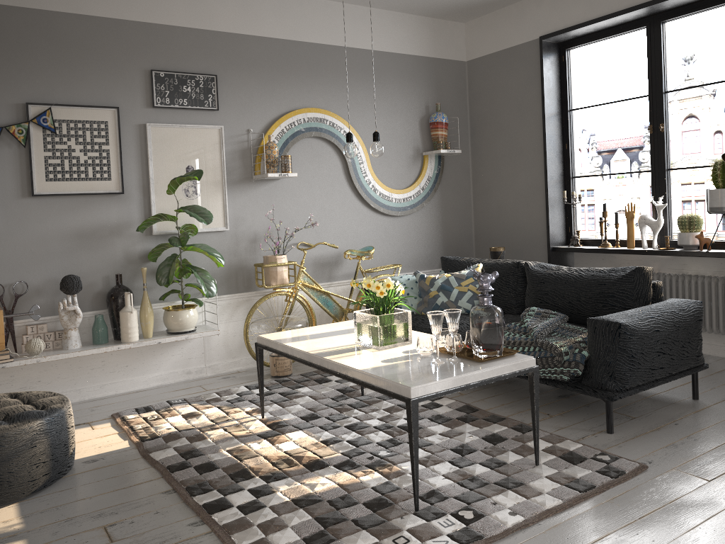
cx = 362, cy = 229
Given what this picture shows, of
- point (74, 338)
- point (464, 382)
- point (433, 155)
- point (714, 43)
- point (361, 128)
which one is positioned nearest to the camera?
point (464, 382)

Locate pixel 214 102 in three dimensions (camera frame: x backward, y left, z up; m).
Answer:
(-4.77, 1.13, 0.96)

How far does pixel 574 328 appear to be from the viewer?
142 inches

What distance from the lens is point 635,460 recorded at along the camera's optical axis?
2.86 meters

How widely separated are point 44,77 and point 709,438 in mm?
4447

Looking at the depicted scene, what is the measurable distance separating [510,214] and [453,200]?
22.9 inches

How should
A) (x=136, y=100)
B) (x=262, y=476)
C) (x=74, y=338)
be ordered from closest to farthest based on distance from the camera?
(x=262, y=476) → (x=74, y=338) → (x=136, y=100)

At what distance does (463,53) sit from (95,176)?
12.1ft

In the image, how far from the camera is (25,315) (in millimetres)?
4080

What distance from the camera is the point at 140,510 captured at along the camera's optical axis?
261 centimetres

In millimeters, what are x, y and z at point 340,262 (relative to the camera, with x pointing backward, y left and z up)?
(-5419, 193, -288)

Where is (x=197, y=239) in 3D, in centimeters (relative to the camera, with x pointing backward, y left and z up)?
(-472, 124, -8)

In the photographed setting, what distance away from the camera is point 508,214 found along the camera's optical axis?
589 centimetres

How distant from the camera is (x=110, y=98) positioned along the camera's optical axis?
4.37m

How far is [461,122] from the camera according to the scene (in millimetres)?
6206

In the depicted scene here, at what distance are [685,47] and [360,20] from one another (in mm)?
35970

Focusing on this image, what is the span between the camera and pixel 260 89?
5005 millimetres

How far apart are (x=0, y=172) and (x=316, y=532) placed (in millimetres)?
3102

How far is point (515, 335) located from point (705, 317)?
1.81m

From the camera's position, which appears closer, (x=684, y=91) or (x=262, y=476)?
(x=262, y=476)

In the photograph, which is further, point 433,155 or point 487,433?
point 433,155

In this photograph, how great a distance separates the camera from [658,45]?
479 cm

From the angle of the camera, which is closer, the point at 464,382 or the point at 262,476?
the point at 464,382
